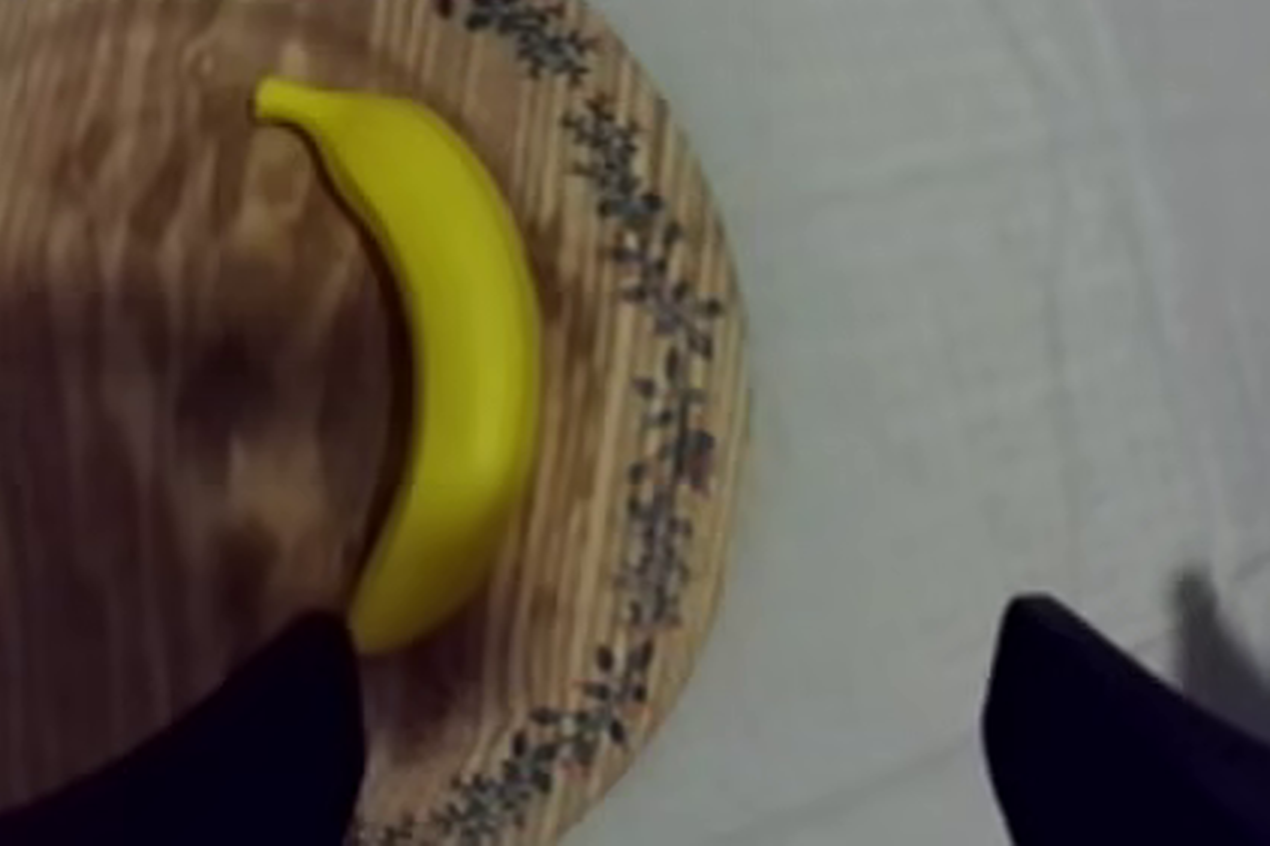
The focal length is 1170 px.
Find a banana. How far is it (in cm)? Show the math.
Position in the image: (416, 188)
Endpoints: (375, 93), (468, 596)
Size in pixels = √((468 - 375)² + (596 - 93)²) = 512 px
Actual size ≈ 13.8 cm
Distance = focal length × actual size / size in pixels = 1170 × 13.8 / 512 = 31.5 cm
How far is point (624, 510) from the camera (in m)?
0.32
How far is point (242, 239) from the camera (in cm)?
31.0
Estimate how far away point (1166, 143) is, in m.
0.40
